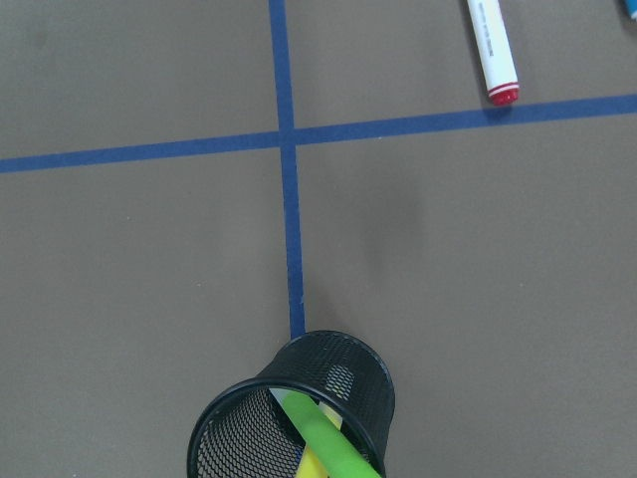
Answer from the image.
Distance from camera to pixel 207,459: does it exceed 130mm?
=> Yes
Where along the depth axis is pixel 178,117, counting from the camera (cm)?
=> 30.6cm
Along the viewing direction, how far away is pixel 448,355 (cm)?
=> 27.4cm
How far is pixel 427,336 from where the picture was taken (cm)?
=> 27.6cm
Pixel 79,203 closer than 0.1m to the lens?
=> No
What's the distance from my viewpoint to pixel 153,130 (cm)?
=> 31.1cm
